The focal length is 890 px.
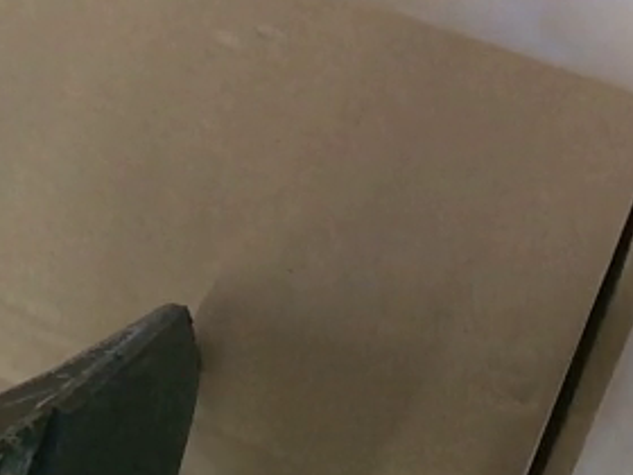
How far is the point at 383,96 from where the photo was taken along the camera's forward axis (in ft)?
0.520

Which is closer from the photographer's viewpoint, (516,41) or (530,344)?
(530,344)

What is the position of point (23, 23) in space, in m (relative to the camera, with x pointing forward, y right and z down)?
(0.183, -0.057, -0.042)

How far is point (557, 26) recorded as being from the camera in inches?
7.92

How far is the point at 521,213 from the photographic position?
0.481 ft

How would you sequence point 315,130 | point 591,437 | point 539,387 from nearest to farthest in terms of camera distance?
point 539,387
point 315,130
point 591,437

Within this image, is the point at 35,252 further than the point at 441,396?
Yes

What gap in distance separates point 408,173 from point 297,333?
33 mm

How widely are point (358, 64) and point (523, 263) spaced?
0.047 m

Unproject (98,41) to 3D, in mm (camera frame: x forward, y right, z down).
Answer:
(178, -42, -38)

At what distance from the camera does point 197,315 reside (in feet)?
0.526

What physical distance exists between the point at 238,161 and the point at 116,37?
0.037 m

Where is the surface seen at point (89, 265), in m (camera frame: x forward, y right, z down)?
(0.168, -0.040, 0.005)

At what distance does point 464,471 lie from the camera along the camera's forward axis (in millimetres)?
142

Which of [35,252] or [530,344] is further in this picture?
[35,252]

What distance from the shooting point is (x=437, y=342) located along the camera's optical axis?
5.79 inches

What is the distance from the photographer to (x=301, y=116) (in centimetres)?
16.2

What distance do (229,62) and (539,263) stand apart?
0.227 ft

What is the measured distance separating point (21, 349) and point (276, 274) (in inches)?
1.92

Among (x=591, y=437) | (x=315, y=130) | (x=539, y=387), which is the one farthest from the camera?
(x=591, y=437)

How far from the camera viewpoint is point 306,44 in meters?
0.165

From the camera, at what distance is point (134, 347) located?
0.413ft

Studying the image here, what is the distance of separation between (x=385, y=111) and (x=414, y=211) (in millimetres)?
19
